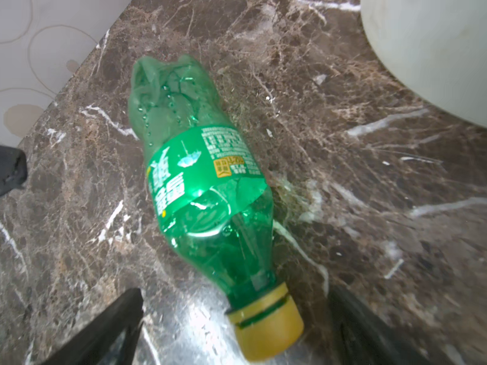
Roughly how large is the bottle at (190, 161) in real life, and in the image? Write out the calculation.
True size ≈ 16.3 cm
Endpoints: (137, 61), (288, 346)
Size in the image = sqrt((288 - 137)^2 + (346 - 61)^2) = 323 px
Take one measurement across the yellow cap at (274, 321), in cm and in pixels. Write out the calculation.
True size ≈ 2.9 cm
Endpoints: (238, 342), (297, 309)
Size in the image = sqrt((297 - 238)^2 + (342 - 309)^2) = 68 px
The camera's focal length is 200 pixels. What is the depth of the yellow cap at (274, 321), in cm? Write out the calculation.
Distance = focal length * true size / size in the image = 200 * 2.9 / 68 = 8.5 cm
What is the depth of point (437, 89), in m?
0.106
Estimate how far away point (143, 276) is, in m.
0.155
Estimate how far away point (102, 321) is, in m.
0.072
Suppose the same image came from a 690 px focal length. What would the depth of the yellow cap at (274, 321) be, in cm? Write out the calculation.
Distance = focal length * true size / size in the image = 690 * 2.9 / 68 = 29.4 cm
